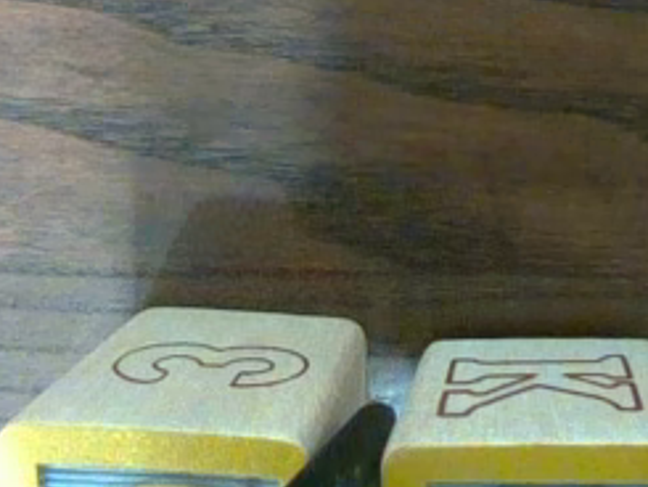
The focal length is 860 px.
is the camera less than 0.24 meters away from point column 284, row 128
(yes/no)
yes

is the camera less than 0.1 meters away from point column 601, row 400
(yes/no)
yes

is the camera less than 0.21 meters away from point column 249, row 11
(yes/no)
yes

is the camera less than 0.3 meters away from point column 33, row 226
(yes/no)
yes

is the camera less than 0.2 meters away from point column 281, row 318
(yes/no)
yes

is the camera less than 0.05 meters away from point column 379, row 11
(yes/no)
no

